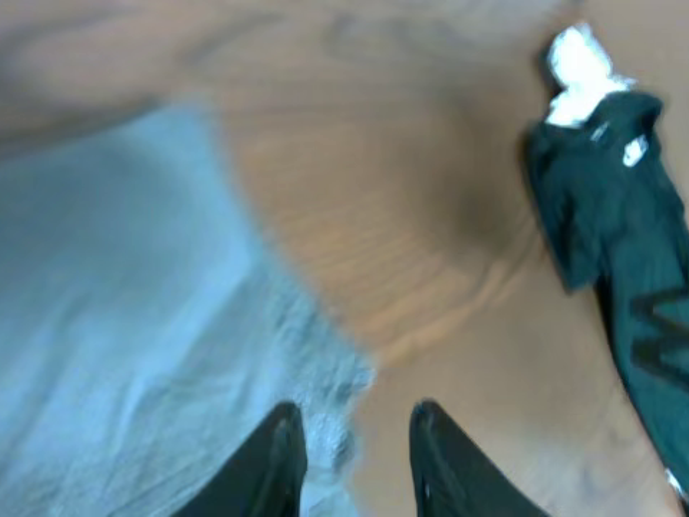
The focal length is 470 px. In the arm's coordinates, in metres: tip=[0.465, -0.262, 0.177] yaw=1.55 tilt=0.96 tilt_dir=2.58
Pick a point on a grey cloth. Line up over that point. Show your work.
Grey cloth: pixel (114, 329)
Going straight down, the gripper lands at: (139, 416)
Gap right in the picture ≈ -0.018 m
Gap up in the picture ≈ 0.043 m
Picture right, in the arm's axes = (cos(yaw), sin(yaw)) = (cos(1.55), sin(1.55)) = (0.021, 1.000)
Picture up, in the arm's axes = (-sin(yaw), cos(yaw)) = (-1.000, 0.021)
Move = gap right × picture right + gap up × picture up = -0.018 × (0.021, 1.000) + 0.043 × (-1.000, 0.021) = (-0.043, -0.017) m
Goal = tip + move = (0.465, -0.262) + (-0.043, -0.017) = (0.422, -0.279) m
Distance to move = √((-0.043)² + (-0.017)²) = 0.046 m
Lined up already (within 0.02 m)? 0.046 ≥ 0.02, so no
